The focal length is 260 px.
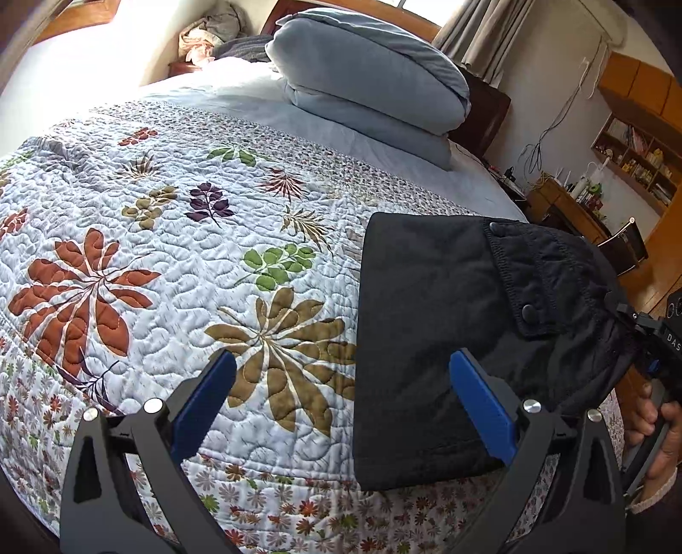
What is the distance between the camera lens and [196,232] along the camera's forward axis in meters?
0.26

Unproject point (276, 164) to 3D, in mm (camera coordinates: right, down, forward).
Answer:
(-119, -209, 429)

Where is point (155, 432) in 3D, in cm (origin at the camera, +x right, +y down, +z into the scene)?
(-5.5, 4.5, 5.2)

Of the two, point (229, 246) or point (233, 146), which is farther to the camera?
point (233, 146)

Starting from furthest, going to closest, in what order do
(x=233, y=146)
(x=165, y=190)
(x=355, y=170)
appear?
(x=355, y=170), (x=233, y=146), (x=165, y=190)

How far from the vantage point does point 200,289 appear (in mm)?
215

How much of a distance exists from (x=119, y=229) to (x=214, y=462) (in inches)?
9.84

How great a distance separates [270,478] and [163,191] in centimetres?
34.6

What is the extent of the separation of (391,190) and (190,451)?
593 mm

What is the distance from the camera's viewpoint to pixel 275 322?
0.23 meters

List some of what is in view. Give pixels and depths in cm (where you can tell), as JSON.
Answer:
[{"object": "floral quilt", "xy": [171, 256], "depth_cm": 22.3}, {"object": "black pants", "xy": [431, 337]}]

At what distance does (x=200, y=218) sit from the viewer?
275 millimetres

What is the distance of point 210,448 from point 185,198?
0.948 ft

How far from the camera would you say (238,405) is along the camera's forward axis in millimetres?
164

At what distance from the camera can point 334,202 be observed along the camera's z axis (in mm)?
431

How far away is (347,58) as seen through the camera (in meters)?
0.58

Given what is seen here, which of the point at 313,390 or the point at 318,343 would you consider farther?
the point at 318,343

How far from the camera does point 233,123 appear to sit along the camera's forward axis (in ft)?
1.65
